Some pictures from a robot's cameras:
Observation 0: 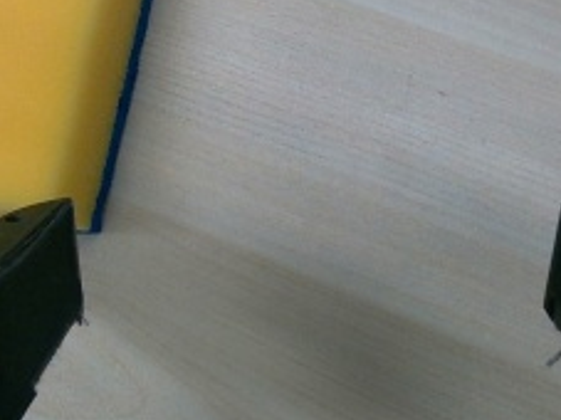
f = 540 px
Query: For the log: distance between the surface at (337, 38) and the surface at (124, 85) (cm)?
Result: 6.5
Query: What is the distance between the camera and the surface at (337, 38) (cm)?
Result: 16.1
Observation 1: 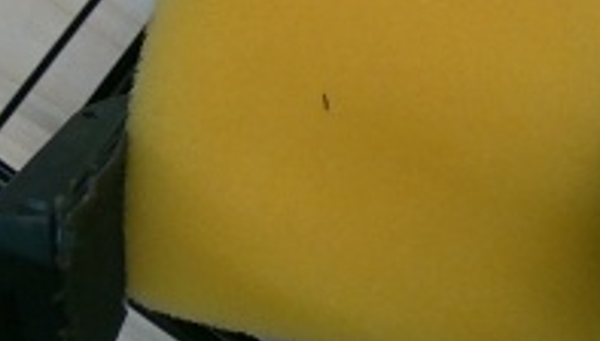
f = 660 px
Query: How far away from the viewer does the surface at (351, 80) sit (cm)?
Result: 8.6
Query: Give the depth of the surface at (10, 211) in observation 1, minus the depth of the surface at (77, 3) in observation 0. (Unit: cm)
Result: -6.0
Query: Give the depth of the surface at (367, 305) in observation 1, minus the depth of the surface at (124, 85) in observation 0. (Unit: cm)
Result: -6.6
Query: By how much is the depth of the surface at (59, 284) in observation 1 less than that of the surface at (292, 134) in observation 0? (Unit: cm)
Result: 8.5
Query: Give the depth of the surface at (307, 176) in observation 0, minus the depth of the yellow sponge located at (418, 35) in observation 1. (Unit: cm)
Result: 6.8
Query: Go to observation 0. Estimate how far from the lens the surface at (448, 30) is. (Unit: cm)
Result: 16.0
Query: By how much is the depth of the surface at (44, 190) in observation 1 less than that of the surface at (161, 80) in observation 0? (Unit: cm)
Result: 8.7
